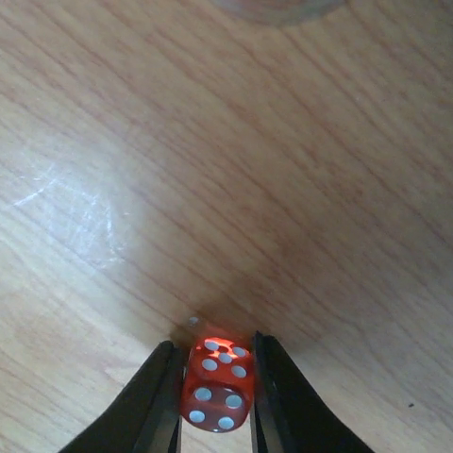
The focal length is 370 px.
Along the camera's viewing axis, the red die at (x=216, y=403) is 3 in out.
